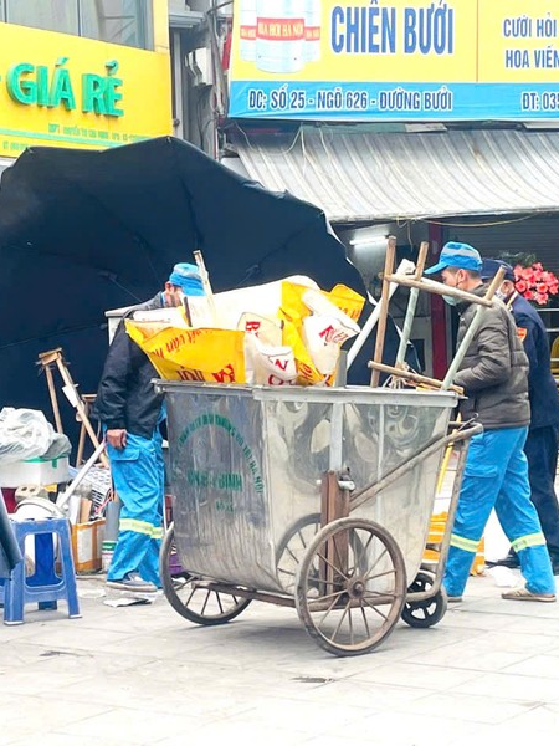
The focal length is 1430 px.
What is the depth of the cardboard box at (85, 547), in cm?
871.9
